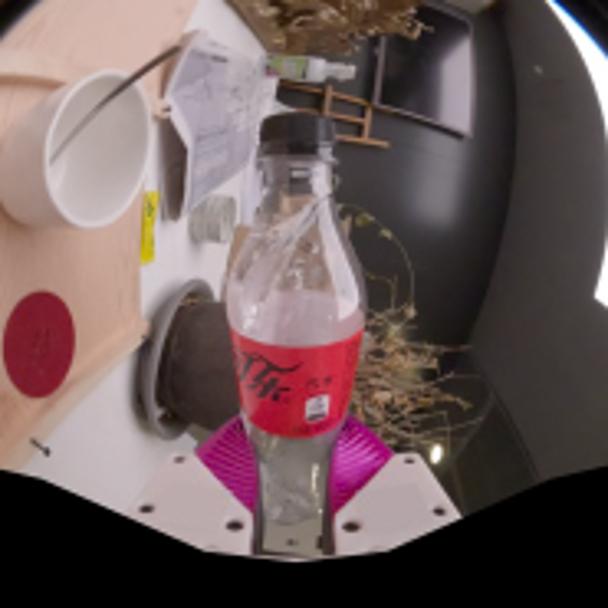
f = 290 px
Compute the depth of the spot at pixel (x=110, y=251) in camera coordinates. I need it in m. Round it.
About 0.24 m
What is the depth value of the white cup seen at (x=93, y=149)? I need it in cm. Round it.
About 13 cm
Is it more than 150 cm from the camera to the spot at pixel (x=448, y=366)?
Yes
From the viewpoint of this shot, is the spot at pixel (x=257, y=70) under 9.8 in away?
No
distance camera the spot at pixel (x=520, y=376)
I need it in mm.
About 1700 mm
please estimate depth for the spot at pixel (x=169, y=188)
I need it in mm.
About 333 mm
